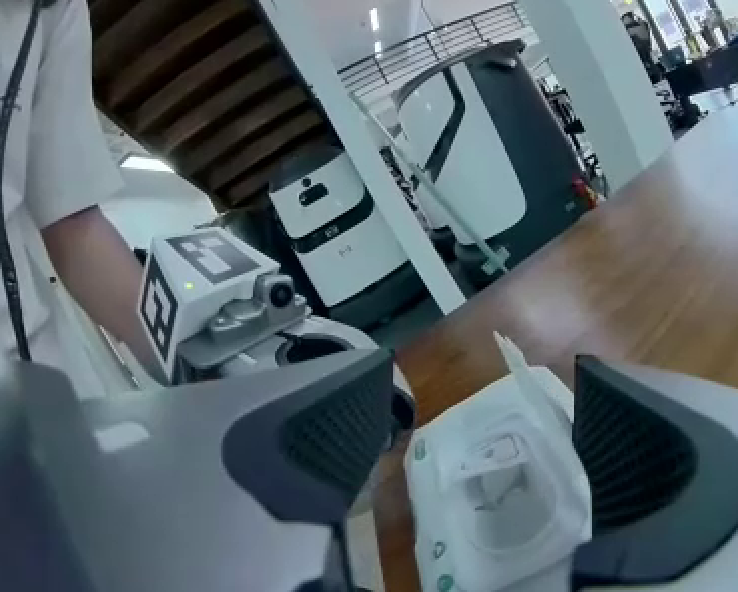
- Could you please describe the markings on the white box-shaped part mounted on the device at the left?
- It has black and white square patterns that look like coded markers.
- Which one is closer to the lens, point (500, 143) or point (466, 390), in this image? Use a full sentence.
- Weighing point (500, 143) against point (466, 390) for camera distance, the nearer is point (466, 390).
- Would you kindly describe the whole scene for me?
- A gripper with two dark, ridged fingertips is held around a white package with an open flap, beside a brown surface. To the left are a person in a white top and another device with a small camera on it. Large white and dark machines stand in the background near a staircase and a pale column.
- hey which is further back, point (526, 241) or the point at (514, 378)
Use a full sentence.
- Checking point (526, 241) against the point at (514, 378), the farther from the camera turns out to be point (526, 241).
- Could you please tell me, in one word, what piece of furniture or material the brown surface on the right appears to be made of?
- Wood
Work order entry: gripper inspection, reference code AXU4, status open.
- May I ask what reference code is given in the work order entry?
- The reference code given is AXU4.
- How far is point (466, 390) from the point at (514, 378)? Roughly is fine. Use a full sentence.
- The straight-line distance between point (466, 390) and the point at (514, 378) is 11 cm.
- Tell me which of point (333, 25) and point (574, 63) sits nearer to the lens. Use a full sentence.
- Checking point (333, 25) against point (574, 63), the one with less depth is point (574, 63).
